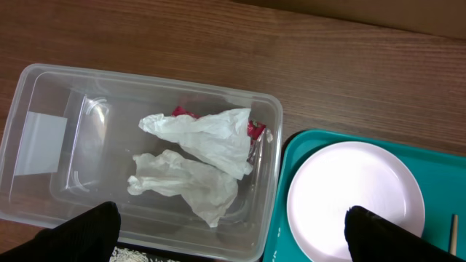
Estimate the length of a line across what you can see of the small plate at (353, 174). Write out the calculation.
Physical span ≈ 18.4 cm
Opposite edges: (288, 221), (413, 177)
Span in the image = sqrt((413 - 288)^2 + (221 - 177)^2) = 133 px
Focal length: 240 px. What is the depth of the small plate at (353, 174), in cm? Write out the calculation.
Distance = focal length * physical span / span in the image = 240 * 18.4 / 133 = 33.2 cm
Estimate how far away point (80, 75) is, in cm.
29.2
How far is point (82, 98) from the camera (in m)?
0.371
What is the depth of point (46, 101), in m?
0.319
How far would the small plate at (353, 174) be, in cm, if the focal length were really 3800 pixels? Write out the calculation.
Distance = focal length * physical span / span in the image = 3800 * 18.4 / 133 = 525.7 cm
